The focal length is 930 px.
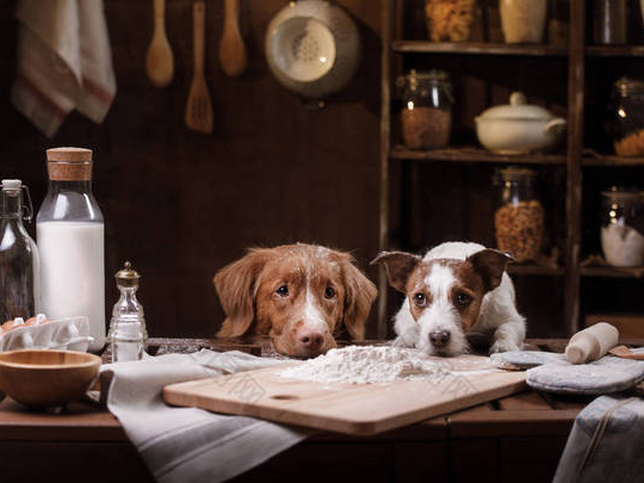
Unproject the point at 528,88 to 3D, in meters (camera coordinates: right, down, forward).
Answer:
(0.85, -0.63, 3.83)

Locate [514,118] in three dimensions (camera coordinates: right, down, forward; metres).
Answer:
(0.71, -0.45, 3.44)

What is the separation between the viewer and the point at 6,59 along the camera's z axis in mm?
3831

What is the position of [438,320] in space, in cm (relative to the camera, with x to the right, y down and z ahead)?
(21, 14, 168)

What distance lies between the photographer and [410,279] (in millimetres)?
1756

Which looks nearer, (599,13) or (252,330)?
(252,330)

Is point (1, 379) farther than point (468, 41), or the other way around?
point (468, 41)

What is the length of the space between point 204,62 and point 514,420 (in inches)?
111

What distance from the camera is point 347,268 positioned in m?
1.87

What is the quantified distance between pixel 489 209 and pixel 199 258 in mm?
1239

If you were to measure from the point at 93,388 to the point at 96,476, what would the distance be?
21 cm

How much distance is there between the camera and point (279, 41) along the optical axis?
3.68 m

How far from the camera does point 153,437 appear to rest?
1.24 metres

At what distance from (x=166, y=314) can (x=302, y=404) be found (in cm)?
278

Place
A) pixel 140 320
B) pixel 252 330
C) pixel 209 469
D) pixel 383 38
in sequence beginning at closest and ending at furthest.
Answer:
1. pixel 209 469
2. pixel 140 320
3. pixel 252 330
4. pixel 383 38

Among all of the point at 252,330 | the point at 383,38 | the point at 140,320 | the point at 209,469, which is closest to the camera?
the point at 209,469

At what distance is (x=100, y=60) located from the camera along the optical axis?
11.8ft

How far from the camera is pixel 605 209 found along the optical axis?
11.4 feet

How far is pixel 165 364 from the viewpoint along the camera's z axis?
1422 mm

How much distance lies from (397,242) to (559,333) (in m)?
0.76

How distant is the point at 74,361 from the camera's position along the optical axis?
4.51 ft

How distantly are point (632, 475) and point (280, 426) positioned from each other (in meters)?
0.49

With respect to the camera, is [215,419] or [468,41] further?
[468,41]
